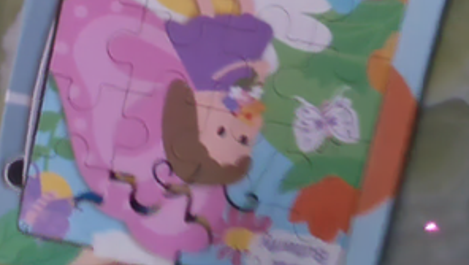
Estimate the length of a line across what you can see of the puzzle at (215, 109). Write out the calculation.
True size ≈ 12.2 cm
Edges: (48, 74), (369, 141)
Apparent size = √((369 - 48)² + (141 - 74)²) = 328 px
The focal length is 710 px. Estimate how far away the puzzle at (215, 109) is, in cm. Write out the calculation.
Distance from the camera = focal length × true size / apparent size = 710 × 12.2 / 328 = 26.4 cm
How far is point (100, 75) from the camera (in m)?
0.264
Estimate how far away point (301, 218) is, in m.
0.269
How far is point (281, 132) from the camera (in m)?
0.266
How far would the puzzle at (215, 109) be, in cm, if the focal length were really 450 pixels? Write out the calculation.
Distance from the camera = focal length × true size / apparent size = 450 × 12.2 / 328 = 16.7 cm
